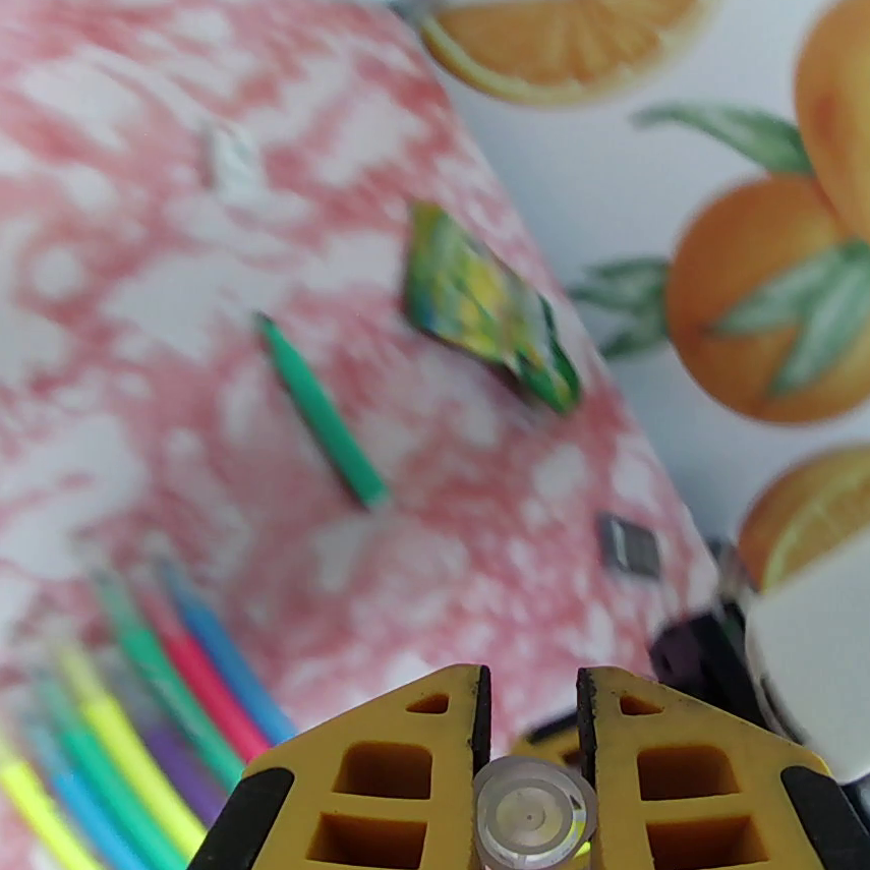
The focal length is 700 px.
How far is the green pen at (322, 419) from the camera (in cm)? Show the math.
Real size ≈ 12.0 cm
Endpoints: (257, 317), (378, 505)
Apparent size = √((378 - 257)² + (505 - 317)²) = 224 px
Depth = focal length · real size / apparent size = 700 · 12.0 / 224 = 37.5 cm
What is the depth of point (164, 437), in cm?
27.9
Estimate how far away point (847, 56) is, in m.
0.570
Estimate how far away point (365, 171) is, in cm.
50.0
